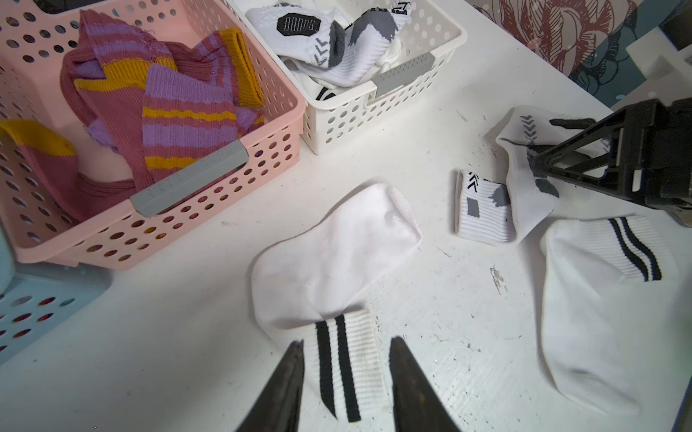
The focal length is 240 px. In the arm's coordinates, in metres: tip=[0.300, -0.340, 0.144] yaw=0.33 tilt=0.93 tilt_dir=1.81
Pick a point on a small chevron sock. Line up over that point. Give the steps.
Small chevron sock: pixel (483, 210)
Where the gripper would land: (328, 342)
Offset right in the image ≈ 0.169 m
Offset up in the image ≈ 0.122 m
Image right, in the arm's axes = (cos(yaw), sin(yaw)) = (cos(0.33), sin(0.33)) = (0.946, 0.324)
Image up, in the arm's axes = (-sin(yaw), cos(yaw)) = (-0.324, 0.946)
Move = offset right × image right + offset up × image up = 0.169 × (0.946, 0.324) + 0.122 × (-0.324, 0.946) = (0.120, 0.170) m
New position = tip + move = (0.300, -0.340) + (0.120, 0.170) = (0.420, -0.170) m
Distance to move = √(0.120² + 0.170²) = 0.208 m
Lined up before the move (within 0.02 m)? 0.208 ≥ 0.02, so no
